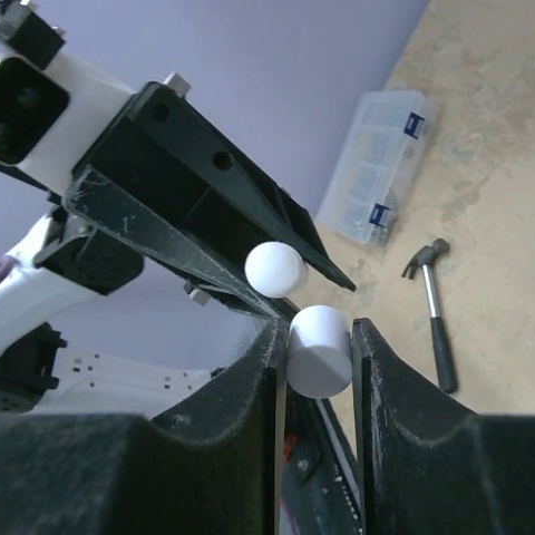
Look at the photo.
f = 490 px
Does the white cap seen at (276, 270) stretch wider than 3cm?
No.
